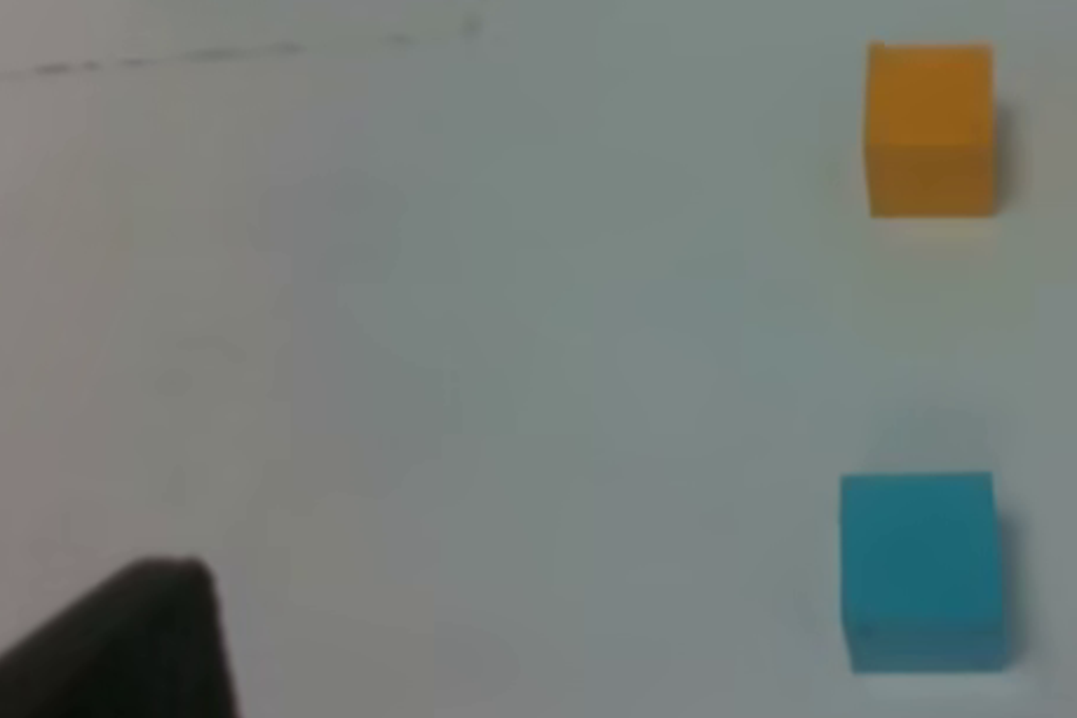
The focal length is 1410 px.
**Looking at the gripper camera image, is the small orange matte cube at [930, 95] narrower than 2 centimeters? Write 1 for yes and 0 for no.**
0

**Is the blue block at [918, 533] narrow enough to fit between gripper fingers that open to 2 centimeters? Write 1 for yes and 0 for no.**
0

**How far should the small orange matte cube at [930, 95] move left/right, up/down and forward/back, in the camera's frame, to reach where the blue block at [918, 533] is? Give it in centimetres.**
left by 1.3; down by 11.1; back by 7.2

